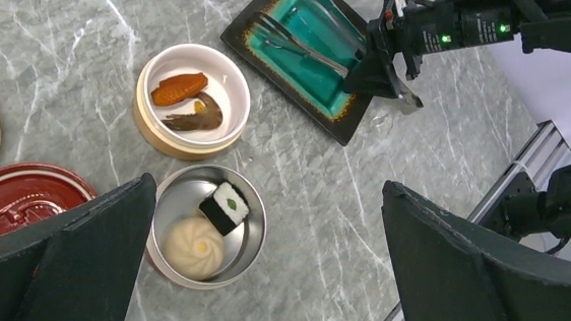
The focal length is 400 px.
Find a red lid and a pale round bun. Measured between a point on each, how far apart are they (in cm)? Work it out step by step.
Red lid: pixel (18, 194), depth ≈ 34.1 cm
Pale round bun: pixel (193, 247), depth ≈ 36.0 cm
Difference in the image plane ≈ 15.6 cm
Depth difference = 36.0 - 34.1 = 1.9 cm
Distance = √(difference in the image plane² + depth difference²) = √(15.6² + 1.9²) = 15.7 cm
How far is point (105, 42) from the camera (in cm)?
42.5
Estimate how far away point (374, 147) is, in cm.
56.2
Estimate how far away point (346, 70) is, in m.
0.540
